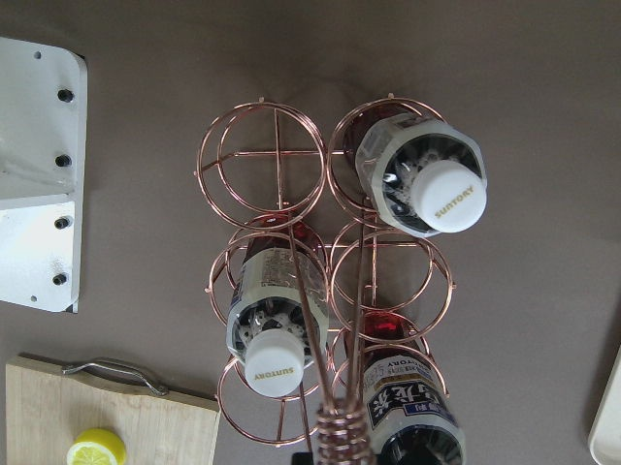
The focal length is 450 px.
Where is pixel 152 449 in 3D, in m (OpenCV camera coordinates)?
(-0.167, 0.227, 0.477)

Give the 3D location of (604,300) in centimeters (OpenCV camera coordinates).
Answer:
(27.7, 6.2, 42.3)

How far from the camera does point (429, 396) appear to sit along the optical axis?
1.031 ft

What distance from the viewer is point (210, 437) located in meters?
0.471

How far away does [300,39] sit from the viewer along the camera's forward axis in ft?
1.256

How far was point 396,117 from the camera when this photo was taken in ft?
1.006

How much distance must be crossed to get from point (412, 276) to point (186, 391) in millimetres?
268

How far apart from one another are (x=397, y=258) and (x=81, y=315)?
12.94 inches

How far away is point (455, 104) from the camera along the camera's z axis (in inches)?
15.24

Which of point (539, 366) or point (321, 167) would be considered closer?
point (321, 167)

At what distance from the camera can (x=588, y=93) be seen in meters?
0.377

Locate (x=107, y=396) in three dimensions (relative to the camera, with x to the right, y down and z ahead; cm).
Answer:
(-21.0, 16.7, 46.4)

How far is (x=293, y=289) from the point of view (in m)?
0.293

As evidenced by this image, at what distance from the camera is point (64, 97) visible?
15.53 inches

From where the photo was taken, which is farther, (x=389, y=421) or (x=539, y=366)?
(x=539, y=366)

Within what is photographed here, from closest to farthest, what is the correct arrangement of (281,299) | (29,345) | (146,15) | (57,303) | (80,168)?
(281,299), (146,15), (80,168), (57,303), (29,345)

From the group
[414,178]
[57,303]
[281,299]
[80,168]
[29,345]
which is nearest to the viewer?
[414,178]

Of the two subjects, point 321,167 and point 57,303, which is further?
point 57,303

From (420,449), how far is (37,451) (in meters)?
0.435

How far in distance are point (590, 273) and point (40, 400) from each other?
0.564 metres

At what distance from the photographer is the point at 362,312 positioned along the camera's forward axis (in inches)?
17.11

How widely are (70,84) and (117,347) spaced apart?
0.863ft

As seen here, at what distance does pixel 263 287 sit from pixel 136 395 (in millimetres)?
259
